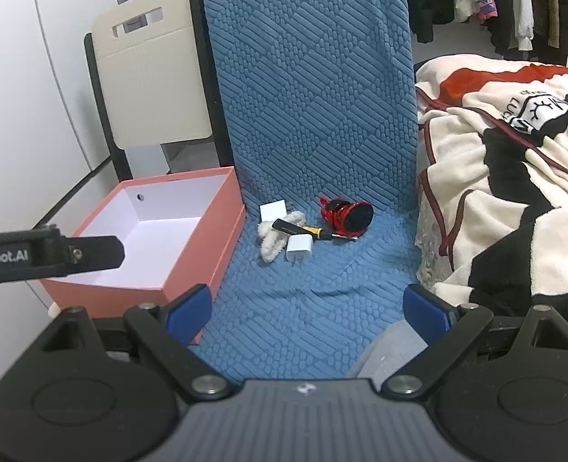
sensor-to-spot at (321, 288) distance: 53 centimeters
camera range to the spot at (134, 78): 64 centimeters
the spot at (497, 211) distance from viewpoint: 32 centimeters
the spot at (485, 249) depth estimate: 31 centimeters
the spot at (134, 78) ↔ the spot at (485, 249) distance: 74 centimeters
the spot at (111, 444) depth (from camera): 4 centimeters
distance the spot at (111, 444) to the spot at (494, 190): 43 centimeters
